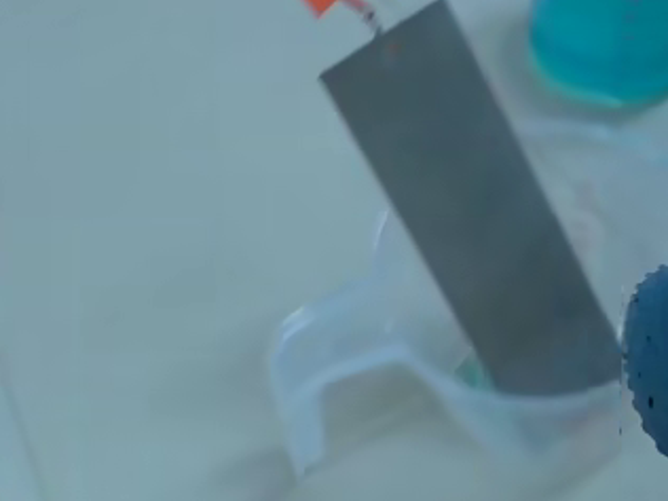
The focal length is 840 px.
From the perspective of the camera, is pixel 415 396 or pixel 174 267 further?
pixel 174 267

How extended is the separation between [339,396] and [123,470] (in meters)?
0.09

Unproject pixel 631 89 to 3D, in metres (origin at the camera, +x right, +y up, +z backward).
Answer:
(0.124, 0.068, -0.372)

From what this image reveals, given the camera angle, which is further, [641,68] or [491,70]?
[491,70]

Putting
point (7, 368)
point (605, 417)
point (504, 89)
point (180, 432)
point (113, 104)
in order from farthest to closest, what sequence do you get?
1. point (113, 104)
2. point (504, 89)
3. point (7, 368)
4. point (180, 432)
5. point (605, 417)

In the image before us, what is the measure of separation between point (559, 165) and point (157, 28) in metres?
0.23

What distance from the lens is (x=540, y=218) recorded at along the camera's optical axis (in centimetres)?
27.9

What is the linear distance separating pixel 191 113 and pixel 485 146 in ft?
0.65

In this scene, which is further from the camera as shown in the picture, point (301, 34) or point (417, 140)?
point (301, 34)

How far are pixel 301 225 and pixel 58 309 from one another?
0.12 meters

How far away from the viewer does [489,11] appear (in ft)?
1.38

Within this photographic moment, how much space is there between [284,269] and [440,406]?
0.299 ft

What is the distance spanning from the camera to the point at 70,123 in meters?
0.43

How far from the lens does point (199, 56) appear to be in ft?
1.46

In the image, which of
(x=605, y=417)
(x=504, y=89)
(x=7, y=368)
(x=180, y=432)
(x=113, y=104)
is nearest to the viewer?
(x=605, y=417)

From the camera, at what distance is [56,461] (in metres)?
0.33

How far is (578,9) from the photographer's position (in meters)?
0.35

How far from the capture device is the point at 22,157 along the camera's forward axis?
42.8cm

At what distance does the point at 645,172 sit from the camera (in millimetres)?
357

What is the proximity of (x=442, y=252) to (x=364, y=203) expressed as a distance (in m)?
0.10

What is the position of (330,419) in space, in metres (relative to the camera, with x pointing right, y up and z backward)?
(-0.002, -0.065, -0.322)

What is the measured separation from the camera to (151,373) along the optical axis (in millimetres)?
345

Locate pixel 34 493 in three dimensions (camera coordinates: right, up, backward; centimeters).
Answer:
(-12.0, -9.8, -32.1)
